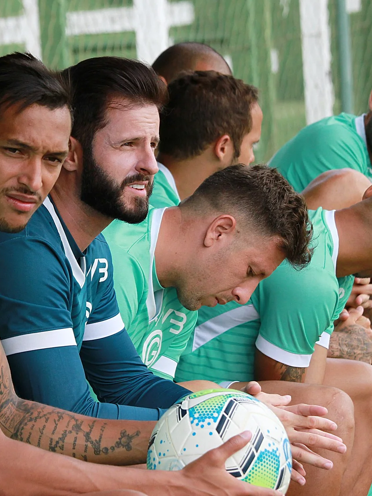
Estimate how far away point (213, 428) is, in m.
4.38
